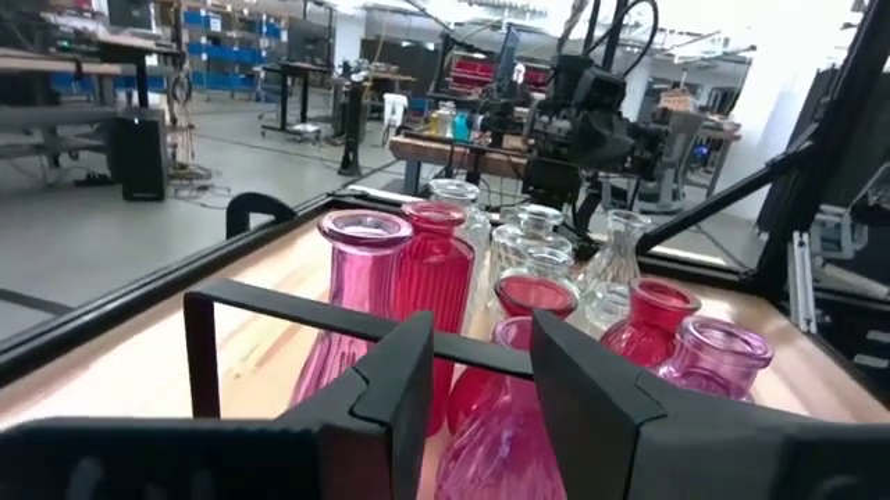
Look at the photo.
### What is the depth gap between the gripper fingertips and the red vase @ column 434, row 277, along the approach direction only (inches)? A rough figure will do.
5in

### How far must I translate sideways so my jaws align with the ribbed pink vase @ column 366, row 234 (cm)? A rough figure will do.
4cm to the left

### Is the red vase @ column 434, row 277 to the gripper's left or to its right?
Left

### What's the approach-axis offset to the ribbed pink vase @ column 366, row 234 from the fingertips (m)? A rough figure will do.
0.06m

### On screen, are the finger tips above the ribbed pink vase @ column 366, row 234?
No

